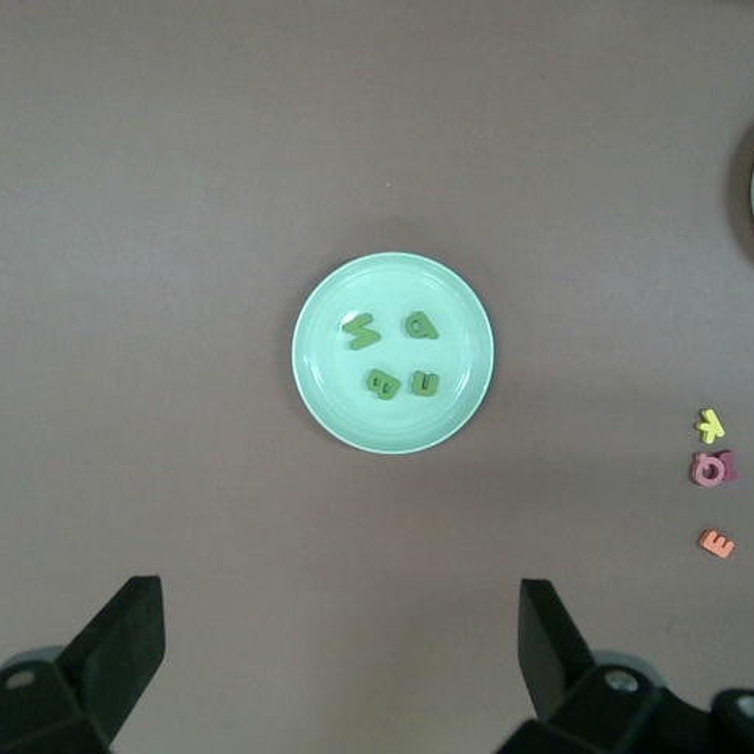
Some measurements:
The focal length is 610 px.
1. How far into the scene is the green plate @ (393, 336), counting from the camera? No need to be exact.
Close to 62cm.
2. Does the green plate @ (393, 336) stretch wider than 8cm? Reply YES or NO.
YES
